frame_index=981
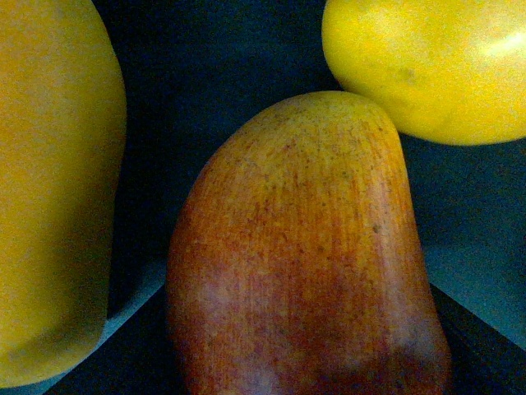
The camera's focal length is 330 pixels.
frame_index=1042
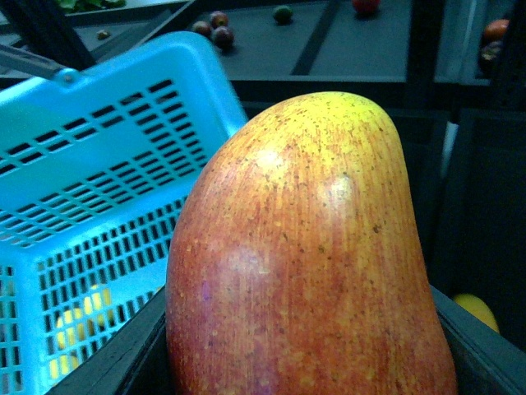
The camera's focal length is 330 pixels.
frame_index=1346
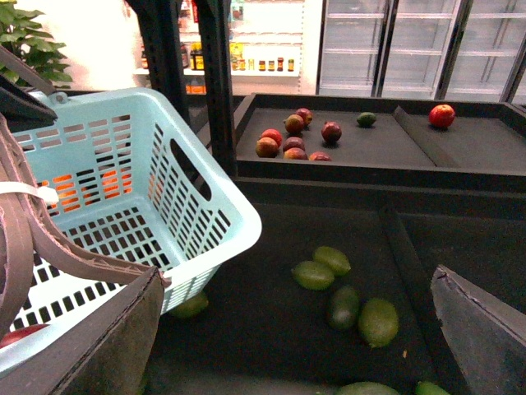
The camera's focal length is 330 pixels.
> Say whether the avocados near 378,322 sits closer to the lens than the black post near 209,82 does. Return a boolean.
true
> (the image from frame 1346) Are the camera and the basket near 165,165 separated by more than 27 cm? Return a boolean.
true
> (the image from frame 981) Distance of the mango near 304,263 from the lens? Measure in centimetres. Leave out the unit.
6.1
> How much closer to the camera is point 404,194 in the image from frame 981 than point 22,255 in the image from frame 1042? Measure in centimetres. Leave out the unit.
33.4
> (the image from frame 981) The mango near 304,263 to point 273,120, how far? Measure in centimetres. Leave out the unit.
3.3
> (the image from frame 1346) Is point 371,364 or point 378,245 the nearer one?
point 371,364
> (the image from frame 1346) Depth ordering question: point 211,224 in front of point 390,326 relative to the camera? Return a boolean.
true
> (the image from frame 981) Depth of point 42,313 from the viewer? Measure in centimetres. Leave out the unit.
7.1
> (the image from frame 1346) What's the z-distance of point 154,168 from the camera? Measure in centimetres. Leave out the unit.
51.9
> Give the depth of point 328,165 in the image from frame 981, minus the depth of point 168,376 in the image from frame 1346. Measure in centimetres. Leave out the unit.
-44.0
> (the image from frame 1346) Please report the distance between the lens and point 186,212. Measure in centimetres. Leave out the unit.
45.1
